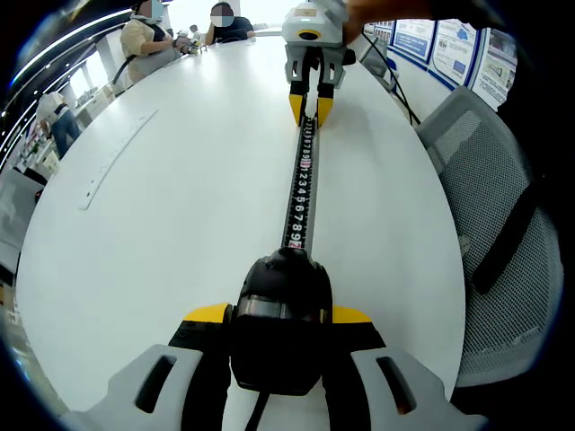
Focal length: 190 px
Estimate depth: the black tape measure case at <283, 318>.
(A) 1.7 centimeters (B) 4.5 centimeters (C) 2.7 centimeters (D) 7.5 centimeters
D
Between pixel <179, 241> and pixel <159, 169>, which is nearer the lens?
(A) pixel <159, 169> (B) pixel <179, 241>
B
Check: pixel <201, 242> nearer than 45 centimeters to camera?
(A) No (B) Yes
B
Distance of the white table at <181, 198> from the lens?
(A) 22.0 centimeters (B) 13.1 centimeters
A
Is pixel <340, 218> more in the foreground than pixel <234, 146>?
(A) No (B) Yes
B
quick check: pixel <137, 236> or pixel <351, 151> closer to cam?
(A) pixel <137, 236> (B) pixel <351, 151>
A
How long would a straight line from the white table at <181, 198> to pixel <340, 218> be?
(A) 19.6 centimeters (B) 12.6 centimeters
A
